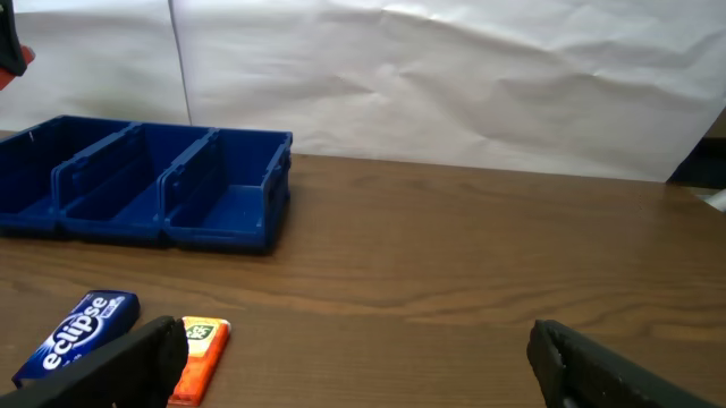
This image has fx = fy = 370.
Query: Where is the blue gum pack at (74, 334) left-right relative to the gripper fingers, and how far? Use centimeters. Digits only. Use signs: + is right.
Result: -20.1
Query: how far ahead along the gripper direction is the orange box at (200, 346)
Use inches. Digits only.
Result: 4.4
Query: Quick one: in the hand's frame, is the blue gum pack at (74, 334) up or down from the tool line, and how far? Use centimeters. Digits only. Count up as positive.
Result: -12.5
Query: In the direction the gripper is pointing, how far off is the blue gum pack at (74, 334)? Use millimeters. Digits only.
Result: 106
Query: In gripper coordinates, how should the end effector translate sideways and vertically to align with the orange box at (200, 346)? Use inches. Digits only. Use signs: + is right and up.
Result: [-4.6, -5.5]
